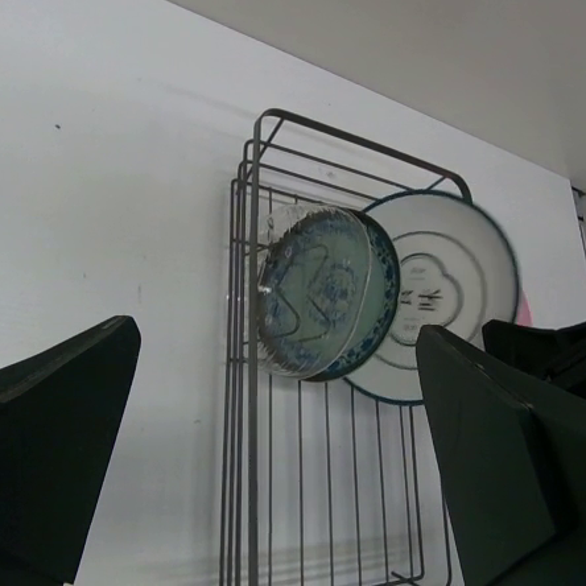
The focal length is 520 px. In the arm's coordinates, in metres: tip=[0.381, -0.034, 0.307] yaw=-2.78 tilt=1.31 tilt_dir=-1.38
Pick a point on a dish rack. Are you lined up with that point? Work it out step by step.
Dish rack: pixel (324, 496)
Where the gripper would land if lowered vertically: (72, 420)
Gap right in the image ~ 0.226 m
Gap up in the image ~ -0.052 m
Image right, in the arm's axes = (cos(yaw), sin(yaw)) = (cos(-2.78), sin(-2.78)) = (-0.935, -0.354)
Image up, in the arm's axes = (-sin(yaw), cos(yaw)) = (0.354, -0.935)
Move = gap right * image right + gap up * image up = 0.226 * (-0.935, -0.354) + (-0.052) * (0.354, -0.935) = (-0.230, -0.031) m
Goal = tip + move = (0.381, -0.034) + (-0.230, -0.031) = (0.151, -0.065) m
Length of the move = sqrt((-0.230)**2 + (-0.031)**2) = 0.232 m
Lined up (within 0.02 m)? 0.232 >= 0.02, so no
